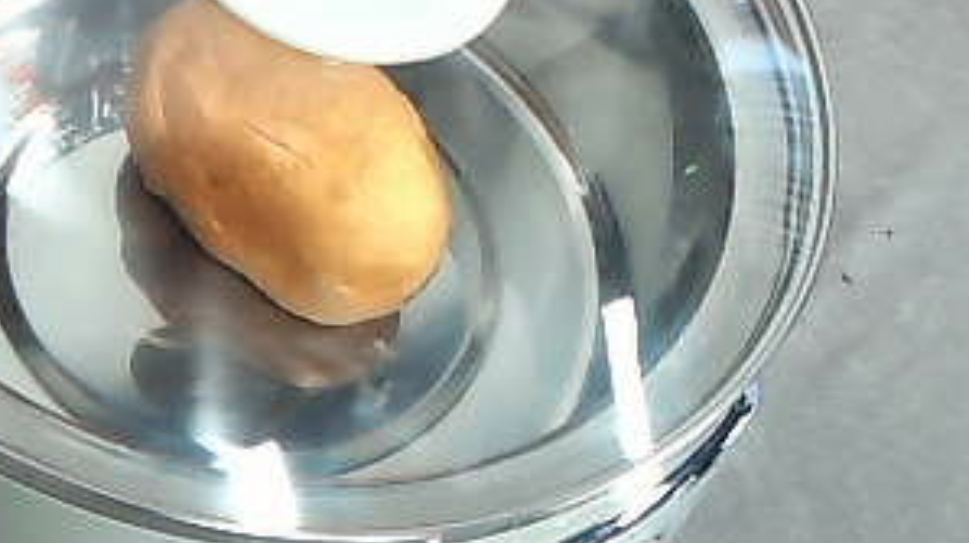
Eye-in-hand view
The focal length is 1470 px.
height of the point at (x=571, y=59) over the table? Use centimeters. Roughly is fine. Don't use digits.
Eight centimetres.
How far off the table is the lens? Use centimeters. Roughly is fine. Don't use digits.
Thirty-eight centimetres.
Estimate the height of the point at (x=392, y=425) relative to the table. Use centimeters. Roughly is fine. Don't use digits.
Three centimetres.
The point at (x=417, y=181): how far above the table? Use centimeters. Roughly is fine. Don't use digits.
Nine centimetres.
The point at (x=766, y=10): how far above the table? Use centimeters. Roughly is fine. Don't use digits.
Thirteen centimetres.
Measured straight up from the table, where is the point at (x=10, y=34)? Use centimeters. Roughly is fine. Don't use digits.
Seven centimetres.
